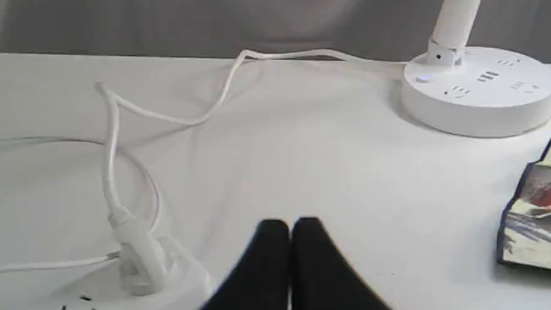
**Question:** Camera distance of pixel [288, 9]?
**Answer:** The camera is 126.8 cm from pixel [288, 9].

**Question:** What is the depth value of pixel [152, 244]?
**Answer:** Approximately 34.5 cm.

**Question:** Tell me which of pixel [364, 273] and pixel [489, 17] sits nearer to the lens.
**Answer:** Pixel [364, 273] is closest.

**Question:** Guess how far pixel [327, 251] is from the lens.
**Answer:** 10.1 cm or so.

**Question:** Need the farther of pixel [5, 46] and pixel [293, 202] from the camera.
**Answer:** Looks like pixel [5, 46].

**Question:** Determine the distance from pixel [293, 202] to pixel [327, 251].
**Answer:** That's roughly 35.4 cm.

